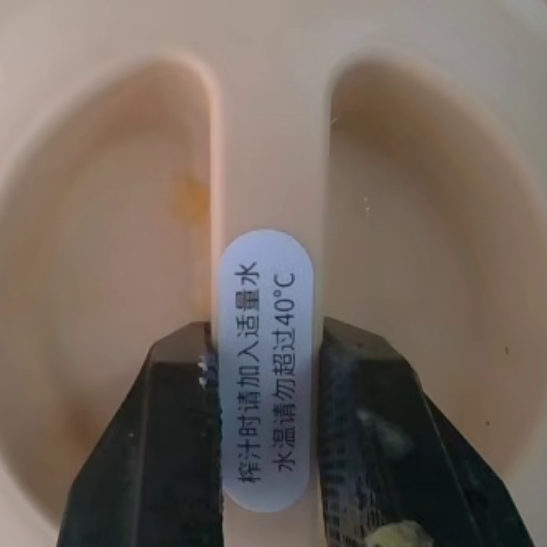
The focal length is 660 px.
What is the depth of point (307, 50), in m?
0.090
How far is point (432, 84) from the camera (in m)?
0.094
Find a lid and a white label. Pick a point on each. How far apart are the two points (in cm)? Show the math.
Lid: pixel (384, 78), depth ≈ 9.5 cm
White label: pixel (267, 369), depth ≈ 8.9 cm
Gap across the image ≈ 4.5 cm
Depth gap = 9.5 - 8.9 = 0.6 cm
Distance = sqrt(gap across the image^2 + depth gap^2) = sqrt(4.5^2 + 0.6^2) = 4.5 cm
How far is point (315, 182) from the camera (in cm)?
8.8
